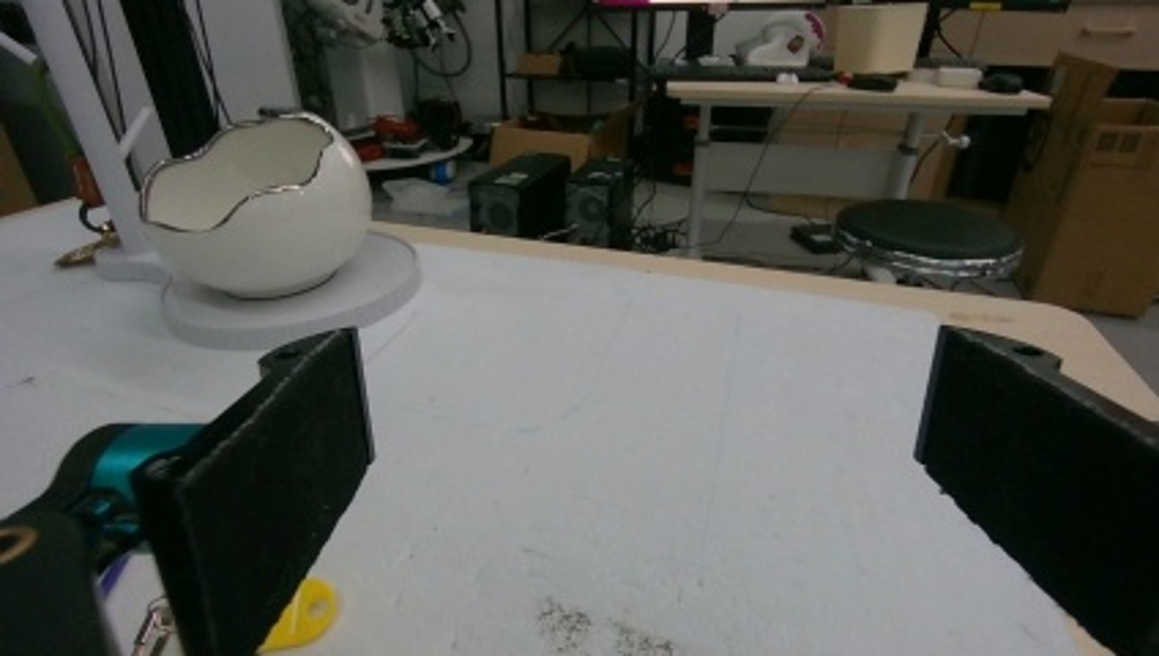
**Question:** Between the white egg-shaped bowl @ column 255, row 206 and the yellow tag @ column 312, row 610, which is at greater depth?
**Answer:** the white egg-shaped bowl

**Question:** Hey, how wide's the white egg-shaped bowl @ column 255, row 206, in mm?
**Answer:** approximately 130 mm

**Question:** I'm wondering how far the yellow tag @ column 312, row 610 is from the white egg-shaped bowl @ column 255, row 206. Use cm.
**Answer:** approximately 22.6 cm

